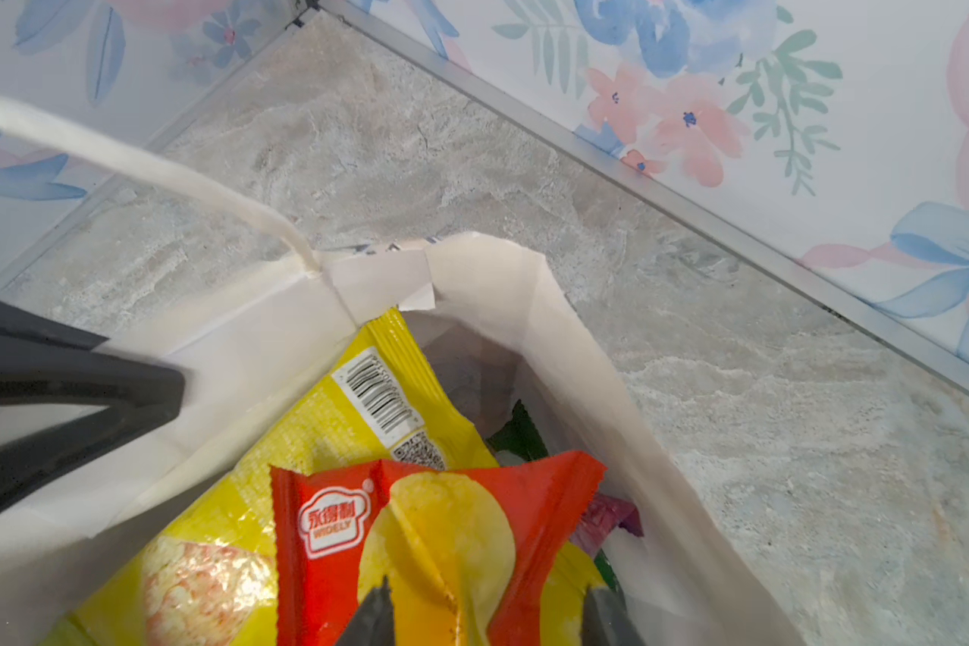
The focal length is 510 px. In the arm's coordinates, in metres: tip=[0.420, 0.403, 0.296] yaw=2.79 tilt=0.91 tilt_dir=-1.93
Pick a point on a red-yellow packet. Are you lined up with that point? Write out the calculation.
Red-yellow packet: at (430, 547)
Going straight down, the gripper lands at: (482, 610)
Offset right in the image ≈ -0.014 m
Offset up in the image ≈ 0.014 m
Image right, in the arm's axes = (cos(yaw), sin(yaw)) = (cos(2.79), sin(2.79)) = (-0.939, 0.344)
Image up, in the arm's axes = (-sin(yaw), cos(yaw)) = (-0.344, -0.939)
Move = offset right × image right + offset up × image up = -0.014 × (-0.939, 0.344) + 0.014 × (-0.344, -0.939) = (0.008, -0.018) m
Target = tip + move = (0.420, 0.403) + (0.008, -0.018) = (0.428, 0.385) m
Distance to move = √(0.008² + (-0.018)²) = 0.01970 m
Lined up (within 0.02 m)? 0.01970 < 0.02, so yes
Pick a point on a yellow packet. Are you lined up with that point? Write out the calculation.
Yellow packet: at (210, 580)
Going straight down, the gripper lands at: (482, 610)
Offset right in the image ≈ -0.085 m
Offset up in the image ≈ 0.007 m
Image right, in the arm's axes = (cos(yaw), sin(yaw)) = (cos(2.79), sin(2.79)) = (-0.939, 0.344)
Image up, in the arm's axes = (-sin(yaw), cos(yaw)) = (-0.344, -0.939)
Move = offset right × image right + offset up × image up = -0.085 × (-0.939, 0.344) + 0.007 × (-0.344, -0.939) = (0.077, -0.036) m
Target = tip + move = (0.420, 0.403) + (0.077, -0.036) = (0.497, 0.367) m
Distance to move = √(0.077² + (-0.036)²) = 0.085 m
Lined up (within 0.02 m)? 0.085 ≥ 0.02, so no
